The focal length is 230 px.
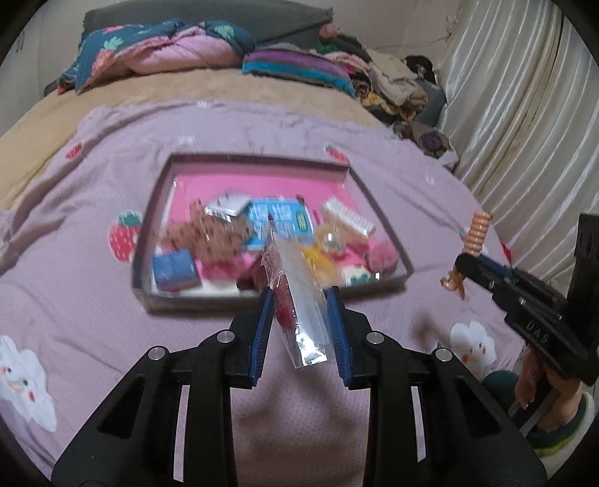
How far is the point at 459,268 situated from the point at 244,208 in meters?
0.24

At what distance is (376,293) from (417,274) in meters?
0.09

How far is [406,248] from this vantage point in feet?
1.08

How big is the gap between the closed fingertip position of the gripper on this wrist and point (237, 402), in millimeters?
118

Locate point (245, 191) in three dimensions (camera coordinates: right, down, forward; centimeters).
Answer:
(-7.8, -6.9, 32.4)

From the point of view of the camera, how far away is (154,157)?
31.3cm

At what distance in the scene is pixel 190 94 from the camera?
1.882 feet

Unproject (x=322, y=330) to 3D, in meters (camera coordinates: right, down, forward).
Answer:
(0.011, 0.046, 0.108)

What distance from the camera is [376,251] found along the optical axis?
0.28 metres

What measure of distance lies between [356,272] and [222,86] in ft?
2.64

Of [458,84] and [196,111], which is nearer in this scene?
[196,111]

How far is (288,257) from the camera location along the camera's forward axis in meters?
0.13

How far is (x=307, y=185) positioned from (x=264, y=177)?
7.0 cm

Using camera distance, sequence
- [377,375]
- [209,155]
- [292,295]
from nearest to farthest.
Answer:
[377,375] < [292,295] < [209,155]

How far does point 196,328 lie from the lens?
18.5 cm

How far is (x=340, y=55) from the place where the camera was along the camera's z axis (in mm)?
1229

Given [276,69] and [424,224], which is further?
[276,69]

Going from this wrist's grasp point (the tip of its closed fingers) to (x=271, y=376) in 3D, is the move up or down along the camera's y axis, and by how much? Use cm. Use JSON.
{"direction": "down", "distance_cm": 8.7}

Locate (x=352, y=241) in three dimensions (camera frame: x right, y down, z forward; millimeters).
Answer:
(63, 4, 269)

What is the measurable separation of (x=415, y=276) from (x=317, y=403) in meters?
0.22

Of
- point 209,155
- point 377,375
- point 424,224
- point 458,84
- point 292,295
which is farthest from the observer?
point 458,84

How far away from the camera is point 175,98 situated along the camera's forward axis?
1.766 feet

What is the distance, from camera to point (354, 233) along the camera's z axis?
26.9 centimetres

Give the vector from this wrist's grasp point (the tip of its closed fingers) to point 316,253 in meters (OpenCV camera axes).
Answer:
(0.019, -0.019, 0.129)

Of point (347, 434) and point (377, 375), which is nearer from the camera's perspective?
point (377, 375)

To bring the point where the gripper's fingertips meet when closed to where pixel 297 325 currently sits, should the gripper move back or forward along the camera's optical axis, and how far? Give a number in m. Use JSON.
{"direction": "back", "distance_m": 0.024}

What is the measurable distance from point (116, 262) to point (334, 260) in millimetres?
256
